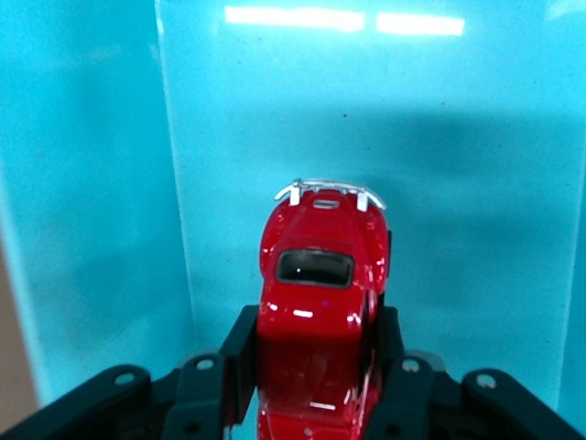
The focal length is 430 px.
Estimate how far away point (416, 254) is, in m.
0.236
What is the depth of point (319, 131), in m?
0.226
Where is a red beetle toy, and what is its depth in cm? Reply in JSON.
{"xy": [326, 240], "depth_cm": 13.6}
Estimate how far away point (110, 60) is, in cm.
18.7
